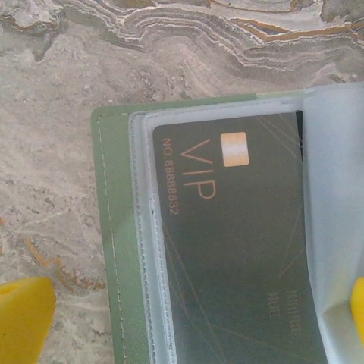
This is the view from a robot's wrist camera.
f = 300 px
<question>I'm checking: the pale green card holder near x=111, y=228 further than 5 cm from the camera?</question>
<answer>yes</answer>
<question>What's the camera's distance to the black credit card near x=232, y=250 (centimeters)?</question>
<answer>~9.5 cm</answer>
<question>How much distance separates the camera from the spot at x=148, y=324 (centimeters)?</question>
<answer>~9.8 cm</answer>
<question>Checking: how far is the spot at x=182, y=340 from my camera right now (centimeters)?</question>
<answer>~9.5 cm</answer>
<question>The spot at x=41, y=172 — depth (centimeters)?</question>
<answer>~11.2 cm</answer>
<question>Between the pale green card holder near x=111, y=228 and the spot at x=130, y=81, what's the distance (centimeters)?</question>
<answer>~5.5 cm</answer>
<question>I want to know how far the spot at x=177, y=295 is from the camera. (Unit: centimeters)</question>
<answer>~9.6 cm</answer>
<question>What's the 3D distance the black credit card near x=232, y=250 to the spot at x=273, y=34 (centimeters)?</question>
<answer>~8.2 cm</answer>
